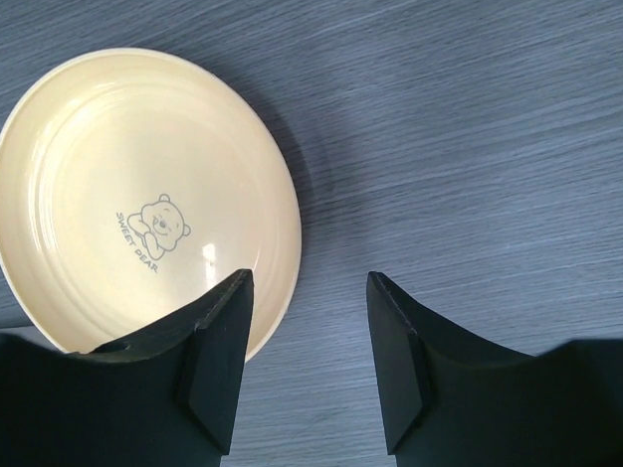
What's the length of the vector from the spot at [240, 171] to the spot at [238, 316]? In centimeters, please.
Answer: 11 cm
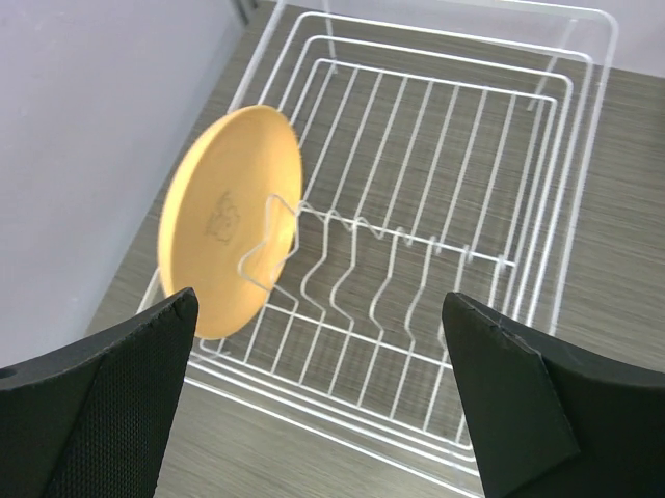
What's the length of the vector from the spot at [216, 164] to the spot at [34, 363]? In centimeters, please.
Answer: 24 cm
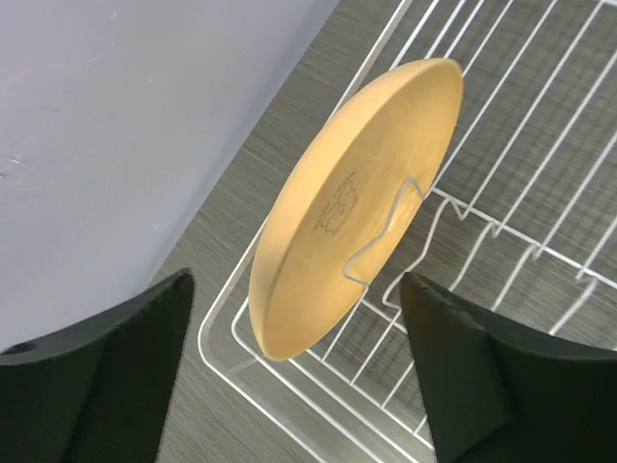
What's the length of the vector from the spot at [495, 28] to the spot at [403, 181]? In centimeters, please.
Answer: 18 cm
